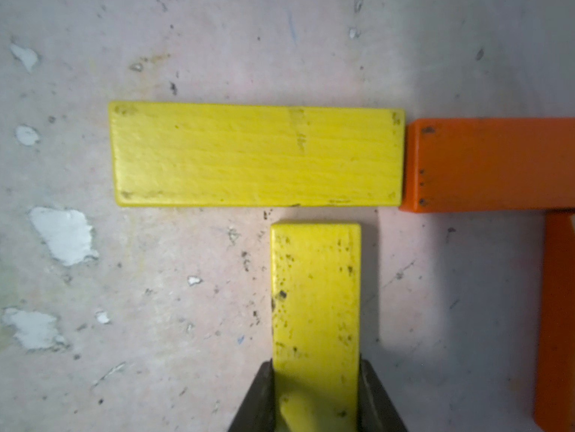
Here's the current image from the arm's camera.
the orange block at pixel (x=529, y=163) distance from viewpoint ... 8.1 cm
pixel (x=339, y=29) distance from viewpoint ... 9.4 cm
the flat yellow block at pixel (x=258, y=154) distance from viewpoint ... 8.2 cm
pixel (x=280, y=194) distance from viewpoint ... 8.3 cm
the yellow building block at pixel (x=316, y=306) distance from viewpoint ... 8.2 cm
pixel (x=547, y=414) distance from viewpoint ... 9.6 cm
